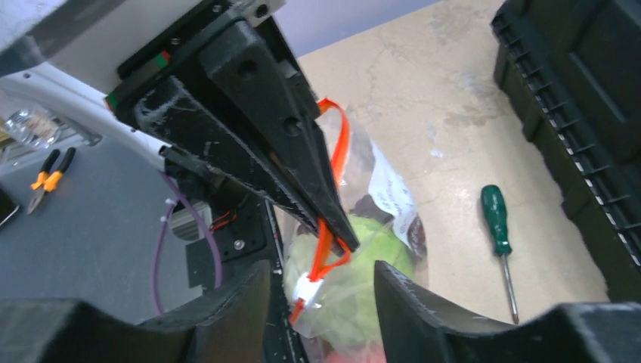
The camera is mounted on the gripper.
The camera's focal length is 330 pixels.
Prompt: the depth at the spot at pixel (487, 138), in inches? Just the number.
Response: 18.3

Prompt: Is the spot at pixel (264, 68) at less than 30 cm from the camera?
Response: Yes

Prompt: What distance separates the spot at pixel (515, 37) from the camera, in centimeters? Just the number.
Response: 39.8

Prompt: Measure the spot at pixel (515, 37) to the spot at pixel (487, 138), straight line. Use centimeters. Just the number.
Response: 13.3

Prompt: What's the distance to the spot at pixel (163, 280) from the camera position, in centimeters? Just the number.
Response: 45.5

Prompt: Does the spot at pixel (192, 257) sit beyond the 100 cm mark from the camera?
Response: No

